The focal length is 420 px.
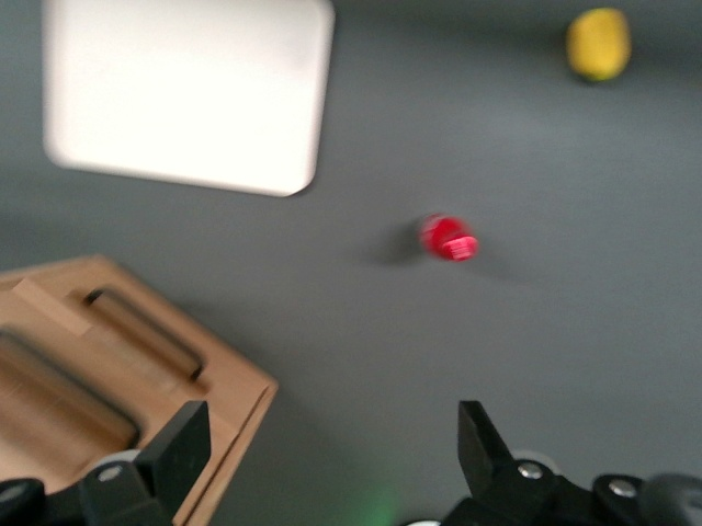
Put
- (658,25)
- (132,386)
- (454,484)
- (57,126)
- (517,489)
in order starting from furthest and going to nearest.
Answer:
1. (454,484)
2. (57,126)
3. (658,25)
4. (132,386)
5. (517,489)

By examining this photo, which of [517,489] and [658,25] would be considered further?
[658,25]

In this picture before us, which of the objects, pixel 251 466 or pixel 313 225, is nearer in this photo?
pixel 313 225

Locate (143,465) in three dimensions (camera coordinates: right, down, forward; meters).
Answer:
(-0.054, 0.051, 0.106)

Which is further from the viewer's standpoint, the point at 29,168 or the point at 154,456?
the point at 29,168

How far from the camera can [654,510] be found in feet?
0.27

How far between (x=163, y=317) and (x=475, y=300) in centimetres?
46.4

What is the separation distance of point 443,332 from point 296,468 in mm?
332

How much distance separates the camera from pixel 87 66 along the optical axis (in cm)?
59.5

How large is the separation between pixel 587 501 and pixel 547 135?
59.9 cm

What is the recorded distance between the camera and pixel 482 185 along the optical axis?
0.61 metres

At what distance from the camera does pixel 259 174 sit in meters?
0.62

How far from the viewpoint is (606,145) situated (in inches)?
23.48

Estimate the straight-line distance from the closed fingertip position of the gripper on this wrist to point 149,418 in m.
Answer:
0.37

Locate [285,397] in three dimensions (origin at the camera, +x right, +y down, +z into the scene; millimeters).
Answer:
(-112, 214, 674)

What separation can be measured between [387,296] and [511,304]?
0.617 feet

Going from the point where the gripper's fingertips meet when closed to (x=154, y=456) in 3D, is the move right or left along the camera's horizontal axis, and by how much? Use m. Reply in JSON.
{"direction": "left", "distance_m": 0.042}

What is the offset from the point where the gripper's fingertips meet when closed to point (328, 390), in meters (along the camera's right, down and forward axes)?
(-0.034, 0.149, 0.516)

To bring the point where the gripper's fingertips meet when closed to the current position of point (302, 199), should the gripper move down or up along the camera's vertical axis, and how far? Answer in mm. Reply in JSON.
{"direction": "up", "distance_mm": 147}

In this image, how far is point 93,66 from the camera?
59.5 centimetres

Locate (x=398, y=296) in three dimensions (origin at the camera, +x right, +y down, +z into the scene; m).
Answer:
(0.065, 0.050, 0.641)

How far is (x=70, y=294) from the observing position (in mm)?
528

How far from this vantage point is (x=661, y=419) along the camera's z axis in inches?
26.14

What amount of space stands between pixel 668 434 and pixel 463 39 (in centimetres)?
68.5

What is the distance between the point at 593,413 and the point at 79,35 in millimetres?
952

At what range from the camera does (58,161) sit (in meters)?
0.62

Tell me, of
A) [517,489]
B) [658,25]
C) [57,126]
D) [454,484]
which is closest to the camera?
[517,489]
